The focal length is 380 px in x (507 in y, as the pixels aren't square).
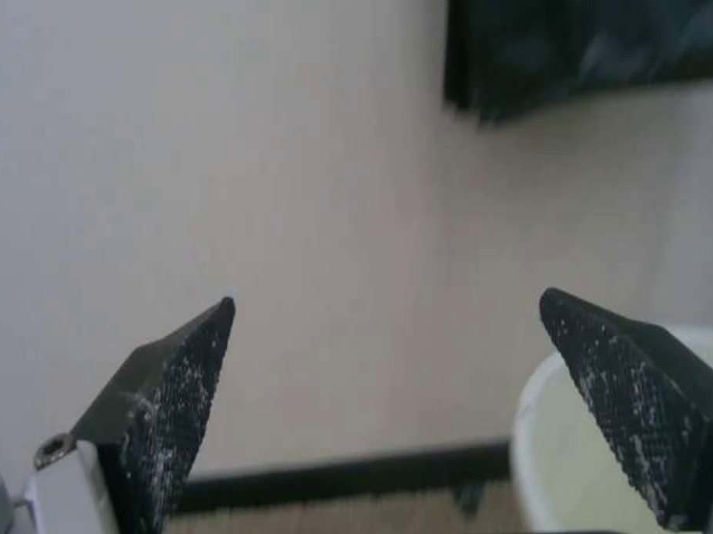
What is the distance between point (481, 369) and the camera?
0.519 metres

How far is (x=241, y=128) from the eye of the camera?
0.417 m

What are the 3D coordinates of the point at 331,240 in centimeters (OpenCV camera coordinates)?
(-3.1, -2.4, 46.0)

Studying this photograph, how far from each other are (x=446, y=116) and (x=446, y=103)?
0.104 feet

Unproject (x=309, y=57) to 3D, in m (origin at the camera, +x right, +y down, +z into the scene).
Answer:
(-0.049, -0.163, 0.393)

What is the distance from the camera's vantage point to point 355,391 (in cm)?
52.9

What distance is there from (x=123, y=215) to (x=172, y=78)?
5.51 inches

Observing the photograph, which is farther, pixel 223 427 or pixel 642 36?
pixel 223 427

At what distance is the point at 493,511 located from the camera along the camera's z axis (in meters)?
0.547

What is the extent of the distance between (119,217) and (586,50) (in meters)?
0.510

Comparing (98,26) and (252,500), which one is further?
(252,500)

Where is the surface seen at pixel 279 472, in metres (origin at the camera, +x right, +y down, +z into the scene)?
(-0.118, 0.235, 0.575)

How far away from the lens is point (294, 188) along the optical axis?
439 millimetres

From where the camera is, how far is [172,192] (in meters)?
0.439

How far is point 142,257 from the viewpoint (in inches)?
18.28

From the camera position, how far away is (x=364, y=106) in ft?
1.349

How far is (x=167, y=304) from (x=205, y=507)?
278 mm

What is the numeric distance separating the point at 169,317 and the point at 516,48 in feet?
1.511

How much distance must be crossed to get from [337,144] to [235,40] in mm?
130

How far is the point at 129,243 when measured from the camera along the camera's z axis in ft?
1.504
